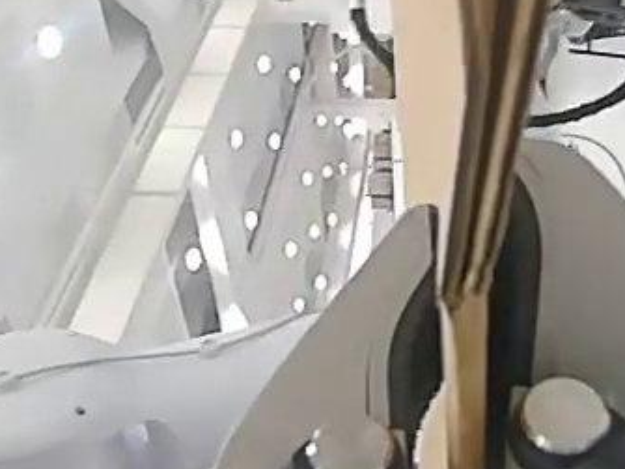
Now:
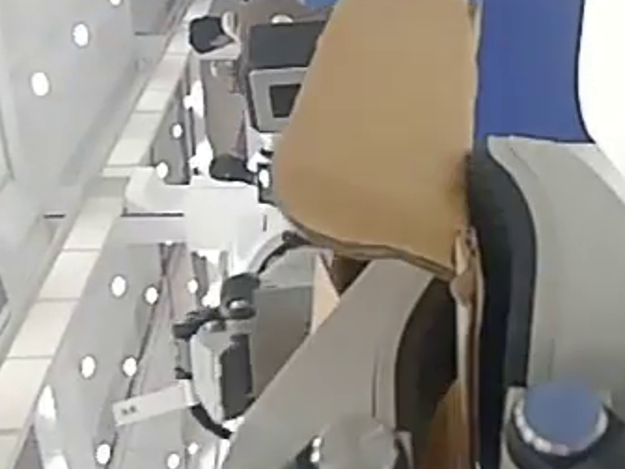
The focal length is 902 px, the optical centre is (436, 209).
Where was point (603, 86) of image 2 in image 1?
out of view
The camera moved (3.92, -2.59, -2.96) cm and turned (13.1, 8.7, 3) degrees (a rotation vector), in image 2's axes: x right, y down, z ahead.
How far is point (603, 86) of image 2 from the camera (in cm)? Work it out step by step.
In image 1: out of view, so can't triangulate
Depth by eye ~ 62.2 cm
